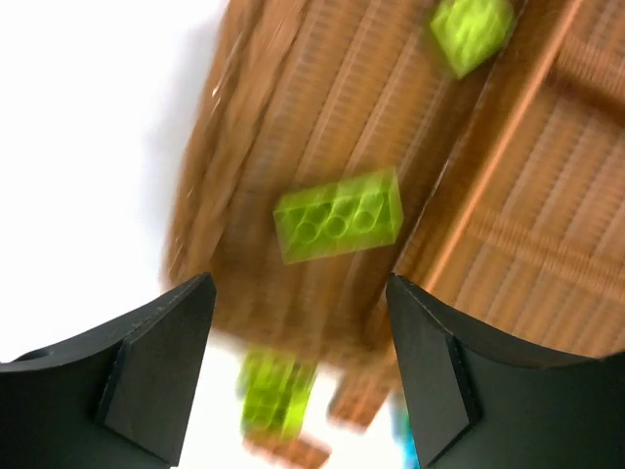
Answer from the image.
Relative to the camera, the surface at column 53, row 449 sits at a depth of 0.062 meters.
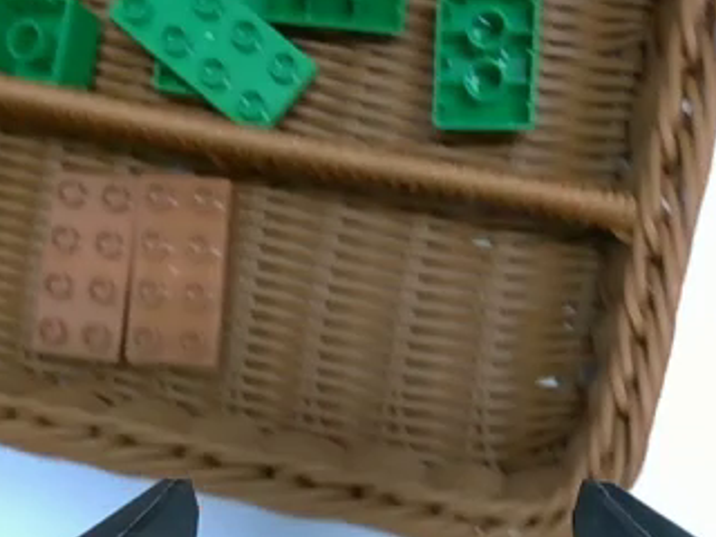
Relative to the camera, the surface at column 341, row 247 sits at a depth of 0.307 meters.
